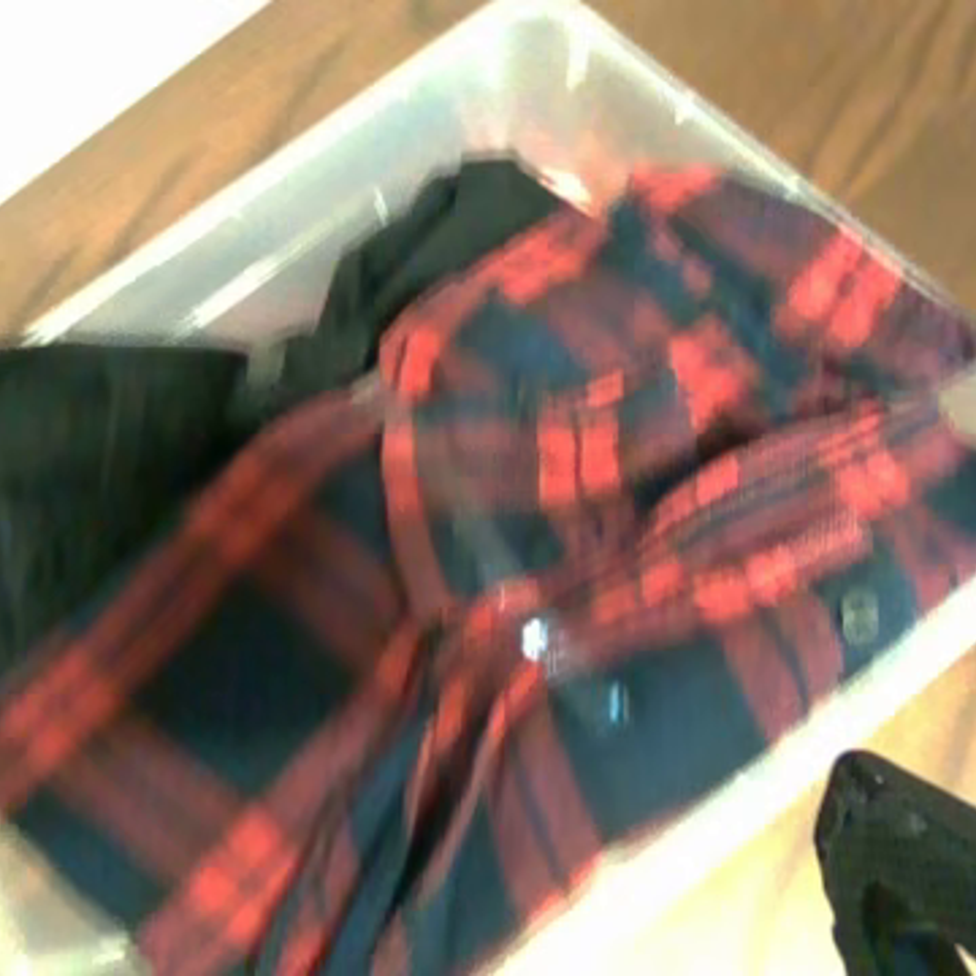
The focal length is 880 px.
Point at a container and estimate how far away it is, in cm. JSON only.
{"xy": [532, 82], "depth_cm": 35.4}
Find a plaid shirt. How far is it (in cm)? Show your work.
Position in the image: (532, 573)
Endpoints: (122, 920), (896, 269)
Apparent span = sqrt((896 - 122)**2 + (920 - 269)**2) = 1011 px
Actual span ~ 29.8 cm
Depth = focal length * actual span / apparent span = 880 * 29.8 / 1011 = 25.9 cm
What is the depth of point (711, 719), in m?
0.235
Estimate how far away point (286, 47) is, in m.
0.537
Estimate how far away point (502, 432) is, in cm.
28.1
